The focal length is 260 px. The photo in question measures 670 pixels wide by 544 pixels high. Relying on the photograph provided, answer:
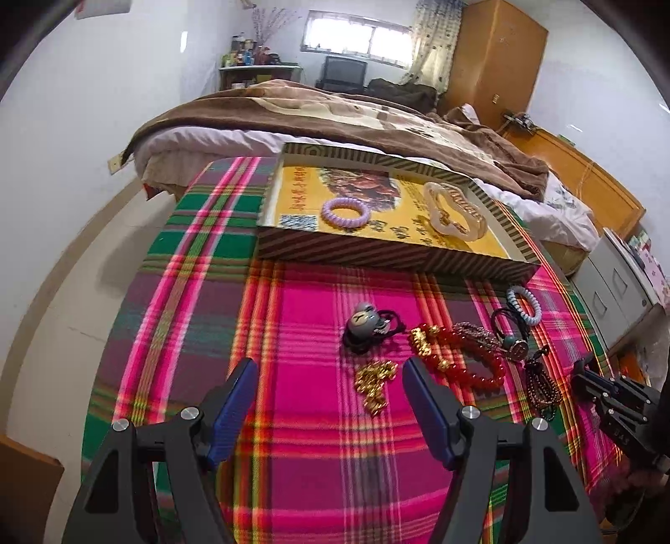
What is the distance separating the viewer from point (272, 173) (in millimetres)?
258

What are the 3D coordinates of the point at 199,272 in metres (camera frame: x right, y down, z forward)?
(-0.110, -0.017, 0.194)

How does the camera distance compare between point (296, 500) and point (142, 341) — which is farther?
point (142, 341)

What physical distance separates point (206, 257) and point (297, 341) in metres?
0.114

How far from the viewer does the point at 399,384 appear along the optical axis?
161 mm

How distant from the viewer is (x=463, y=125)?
1.464 metres

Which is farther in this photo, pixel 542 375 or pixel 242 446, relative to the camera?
pixel 542 375

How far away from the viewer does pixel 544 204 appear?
0.745 metres

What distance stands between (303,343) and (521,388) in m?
0.191

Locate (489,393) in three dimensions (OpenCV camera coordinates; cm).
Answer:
(12.2, 7.8, 16.2)

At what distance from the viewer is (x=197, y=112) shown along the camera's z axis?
539 millimetres

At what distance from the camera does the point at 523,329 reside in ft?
0.687

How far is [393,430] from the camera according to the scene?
139 mm

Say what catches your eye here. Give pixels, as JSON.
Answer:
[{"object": "gold bead strand", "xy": [375, 383]}]

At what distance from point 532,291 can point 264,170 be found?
15.91 inches

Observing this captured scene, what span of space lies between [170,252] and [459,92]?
262.3cm

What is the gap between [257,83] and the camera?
1799mm

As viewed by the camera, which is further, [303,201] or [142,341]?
[303,201]
